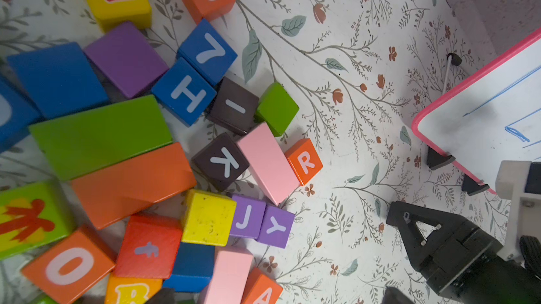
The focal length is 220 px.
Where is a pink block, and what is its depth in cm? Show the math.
Position in the image: (267, 164)
Opposite edges: (249, 132), (287, 197)
Span in the image = √((287 - 249)² + (197 - 132)²) = 75 px
Real span ≈ 5.9 cm
Distance = focal length · real span / span in the image = 220 · 5.9 / 75 = 17.3 cm
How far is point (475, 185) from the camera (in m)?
0.382
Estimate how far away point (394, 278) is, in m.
0.307
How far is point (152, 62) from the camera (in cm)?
13.2
